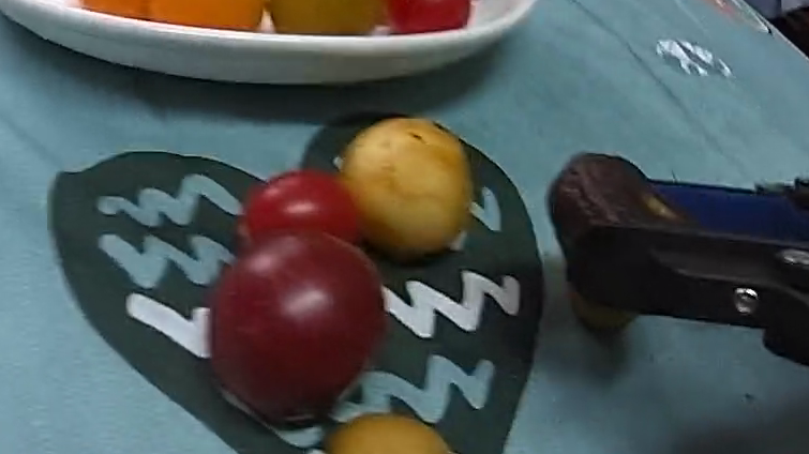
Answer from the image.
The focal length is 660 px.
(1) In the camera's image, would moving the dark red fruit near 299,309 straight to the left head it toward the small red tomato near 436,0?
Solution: No
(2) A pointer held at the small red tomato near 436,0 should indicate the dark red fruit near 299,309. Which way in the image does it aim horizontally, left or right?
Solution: Left
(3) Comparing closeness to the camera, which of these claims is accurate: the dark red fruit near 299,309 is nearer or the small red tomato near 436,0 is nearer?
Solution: The dark red fruit is nearer
